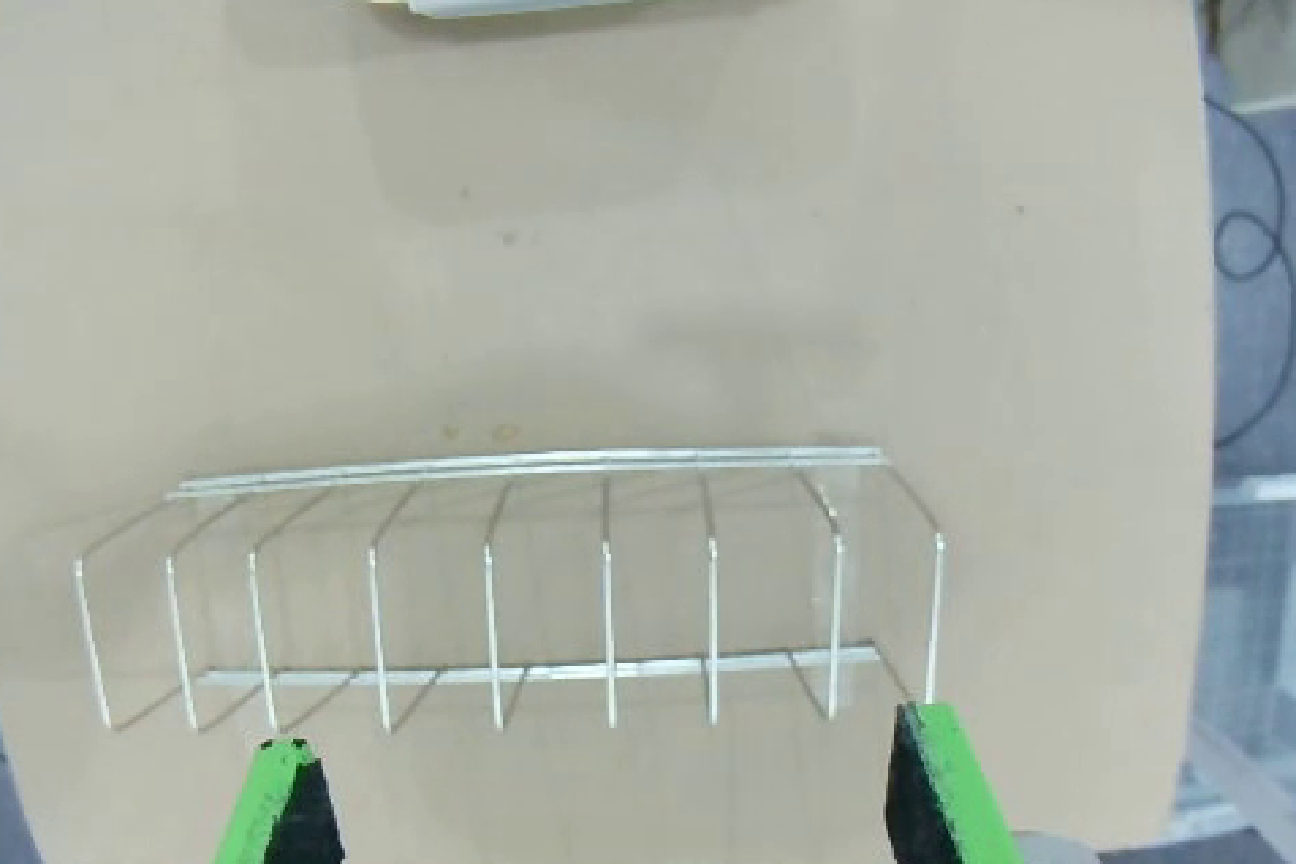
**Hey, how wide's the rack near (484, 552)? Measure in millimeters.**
Around 112 mm across.

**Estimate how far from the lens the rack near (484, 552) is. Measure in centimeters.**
Approximately 40.7 cm.

